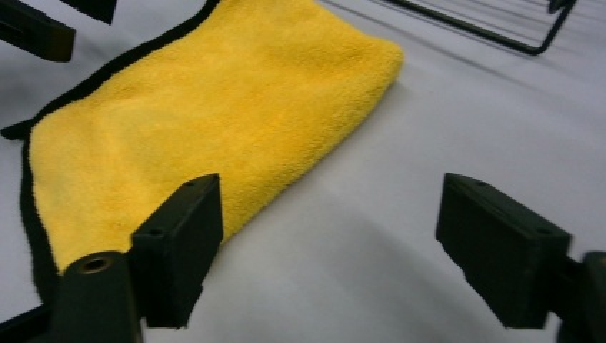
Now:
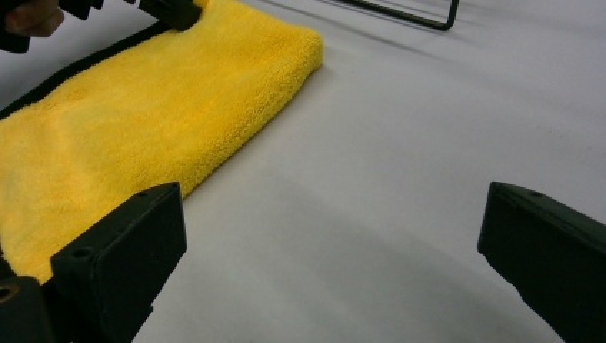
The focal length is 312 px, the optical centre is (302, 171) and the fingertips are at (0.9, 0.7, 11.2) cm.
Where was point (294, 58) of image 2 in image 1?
[374, 74]
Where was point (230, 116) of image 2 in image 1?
[305, 134]
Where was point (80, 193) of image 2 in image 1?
[137, 206]
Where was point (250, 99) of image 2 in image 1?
[327, 117]
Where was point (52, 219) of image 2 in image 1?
[109, 234]
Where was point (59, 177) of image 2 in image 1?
[113, 185]
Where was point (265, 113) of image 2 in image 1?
[341, 133]
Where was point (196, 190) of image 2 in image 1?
[262, 212]
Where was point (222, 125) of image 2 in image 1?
[295, 143]
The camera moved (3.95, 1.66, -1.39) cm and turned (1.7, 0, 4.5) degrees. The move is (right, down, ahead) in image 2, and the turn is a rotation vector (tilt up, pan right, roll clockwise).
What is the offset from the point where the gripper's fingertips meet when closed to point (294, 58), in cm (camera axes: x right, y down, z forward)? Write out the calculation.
Match in image 1: (374, 74)
Lens distortion: small
Corrected for the turn = (374, 74) rotated by (-1.7, 0, -4.5) degrees = (366, 79)
Parallax in x = 366 − 294 = 72 px
Pixels from centre = 366 − 302 = 64 px
Depth = (focal length × move right − pixels from centre × move ahead) / parallax = (312 × 3.95 − 64 × (-1.39)) / 72 = (1232.4 − (-88.96)) / 72 = 1321.36 / 72 = 18.4 cm
Right of the camera = (x − centre x) × depth / focal length = (294 − 302) × 18.4 / 312 = -0.5 cm
Down from the camera = (y − centre y) × depth / focal length = (58 − 171) × 18.4 / 312 = -6.7 cm
From the fingertips = (right, down, depth) − fingertips = (-0.5, -6.7, 18.4) − (0.9, 0.7, 11.2) = (-1.4, -7.4, 7.2) cm
Would closing now pinch that exact spot? no
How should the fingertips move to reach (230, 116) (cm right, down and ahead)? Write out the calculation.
Match in image 1: (305, 134)
Lens distortion: small
Corrected for the turn = (305, 134) rotated by (-1.7, 0, -4.5) degrees = (302, 143)
Parallax in x = 302 − 230 = 72 px
Pixels from centre = 302 − 302 = 0 px
Depth = (focal length × move right − pixels from centre × move ahead) / parallax = (312 × 3.95 − 0 × (-1.39)) / 72 = (1232.4 − 0) / 72 = 1232.4 / 72 = 17.1 cm
Right of the camera = (x − centre x) × depth / focal length = (230 − 302) × 17.1 / 312 = -3.9 cm
Down from the camera = (y − centre y) × depth / focal length = (116 − 171) × 17.1 / 312 = -3.0 cm
From the fingertips = (right, down, depth) − fingertips = (-3.9, -3.0, 17.1) − (0.9, 0.7, 11.2) = (-4.8, -3.7, 5.9) cm
Would closing now pinch that exact spot? no
